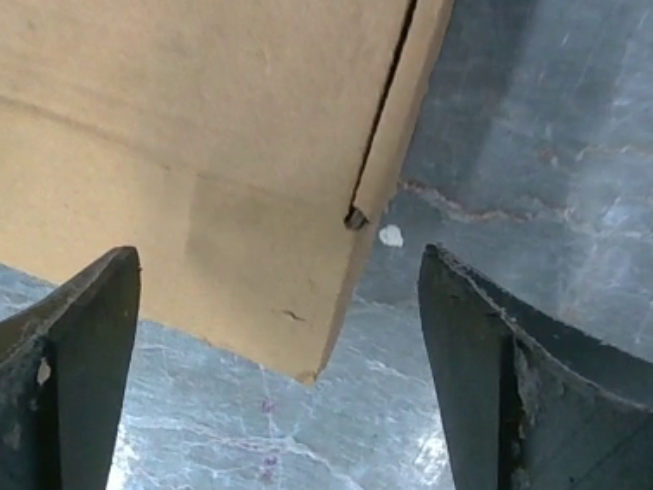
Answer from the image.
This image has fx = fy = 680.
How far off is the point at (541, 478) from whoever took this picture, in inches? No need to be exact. 3 in.
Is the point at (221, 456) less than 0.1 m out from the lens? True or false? False.
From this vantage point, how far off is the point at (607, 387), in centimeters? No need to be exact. 8 cm.
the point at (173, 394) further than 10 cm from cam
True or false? True.
